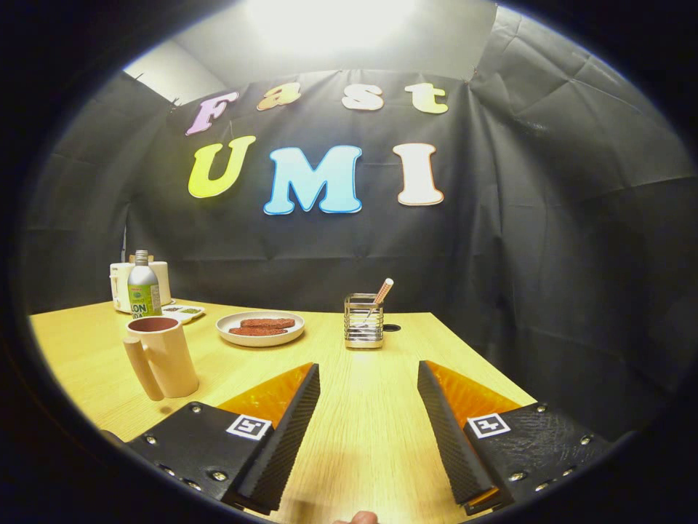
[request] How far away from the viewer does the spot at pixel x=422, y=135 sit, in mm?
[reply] Maybe 788 mm.
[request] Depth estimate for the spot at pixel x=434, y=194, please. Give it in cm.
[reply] 77.0 cm.
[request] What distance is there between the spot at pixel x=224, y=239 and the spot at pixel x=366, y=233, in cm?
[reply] They're about 51.3 cm apart.
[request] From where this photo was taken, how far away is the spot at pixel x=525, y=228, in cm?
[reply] The spot at pixel x=525, y=228 sits about 52.3 cm away.
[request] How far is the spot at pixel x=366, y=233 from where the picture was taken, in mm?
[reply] Looks like 778 mm.
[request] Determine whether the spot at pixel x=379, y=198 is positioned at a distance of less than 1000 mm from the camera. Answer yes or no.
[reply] yes
